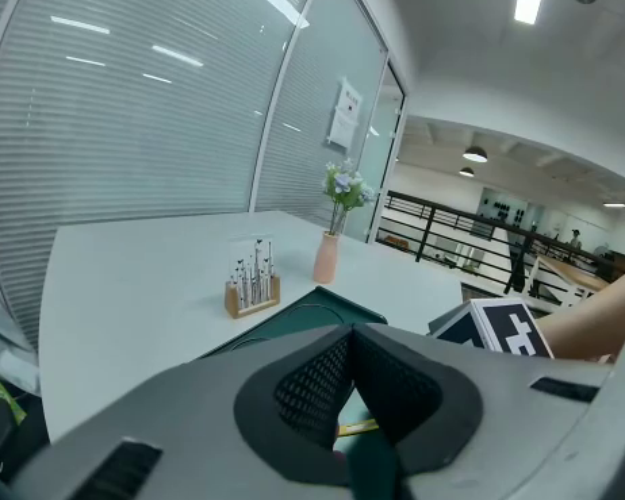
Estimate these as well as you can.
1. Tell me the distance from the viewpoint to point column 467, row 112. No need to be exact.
6ft.
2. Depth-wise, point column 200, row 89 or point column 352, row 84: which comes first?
Point column 200, row 89.
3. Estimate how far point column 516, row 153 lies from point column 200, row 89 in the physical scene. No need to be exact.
17ft.
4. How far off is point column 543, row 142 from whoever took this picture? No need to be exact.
4ft.
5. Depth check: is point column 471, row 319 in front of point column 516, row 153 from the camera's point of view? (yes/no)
Yes.
